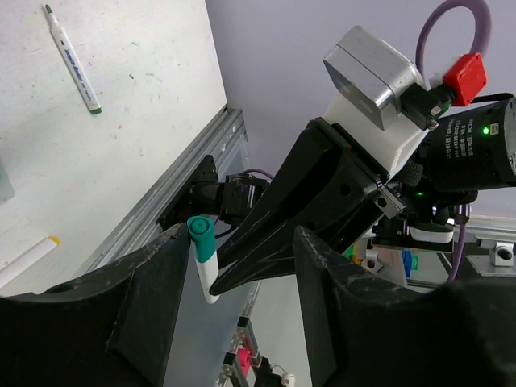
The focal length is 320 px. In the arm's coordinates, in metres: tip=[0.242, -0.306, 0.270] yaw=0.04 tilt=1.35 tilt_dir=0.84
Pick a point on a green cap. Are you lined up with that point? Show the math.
Green cap: at (201, 230)
Spot straight below the gripper: (212, 230)
Gap right in the image ~ -0.008 m
Gap up in the image ~ 0.001 m
Image right, in the arm's axes = (cos(yaw), sin(yaw)) = (cos(0.04), sin(0.04)) = (0.999, 0.040)
Image up, in the arm's axes = (-sin(yaw), cos(yaw)) = (-0.040, 0.999)
Move = gap right * image right + gap up * image up = -0.008 * (0.999, 0.040) + 0.001 * (-0.040, 0.999) = (-0.008, 0.001) m
New position = tip + move = (0.242, -0.306) + (-0.008, 0.001) = (0.234, -0.305) m
Distance to move = sqrt((-0.008)**2 + 0.001**2) = 0.008 m
Lined up (within 0.02 m)? 0.008 < 0.02, so yes
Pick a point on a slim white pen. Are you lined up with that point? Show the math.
Slim white pen: at (58, 32)
Spot straight below the gripper: (212, 230)
Gap right in the image ~ 0.118 m (measured in the arm's xy plane; from this camera angle, the point appears left of the landing spot)
Gap up in the image ~ 0.163 m
Image right, in the arm's axes = (cos(yaw), sin(yaw)) = (cos(0.04), sin(0.04)) = (0.999, 0.040)
Image up, in the arm's axes = (-sin(yaw), cos(yaw)) = (-0.040, 0.999)
Move = gap right * image right + gap up * image up = 0.118 * (0.999, 0.040) + 0.163 * (-0.040, 0.999) = (0.111, 0.168) m
New position = tip + move = (0.242, -0.306) + (0.111, 0.168) = (0.353, -0.138) m
Distance to move = sqrt(0.111**2 + 0.168**2) = 0.201 m
Lined up (within 0.02 m)? 0.201 >= 0.02, so no
